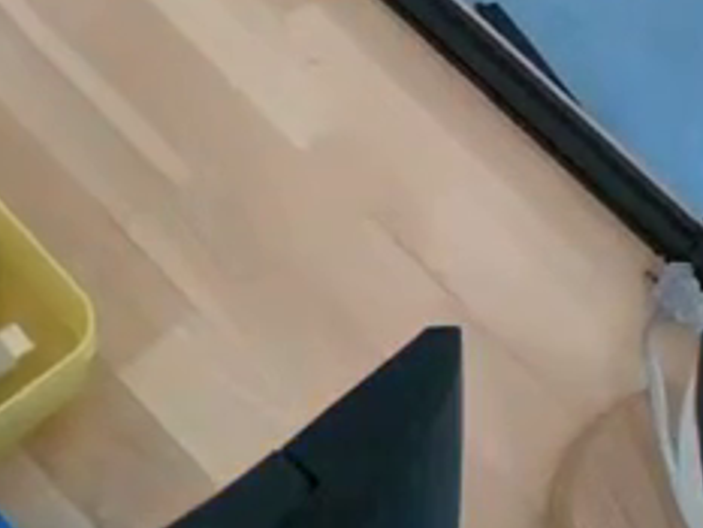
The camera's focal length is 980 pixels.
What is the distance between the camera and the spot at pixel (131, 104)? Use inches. approximately 20.4 in
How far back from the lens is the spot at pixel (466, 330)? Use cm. approximately 49.0 cm
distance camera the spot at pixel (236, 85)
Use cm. approximately 52.7 cm
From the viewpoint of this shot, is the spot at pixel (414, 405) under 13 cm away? yes
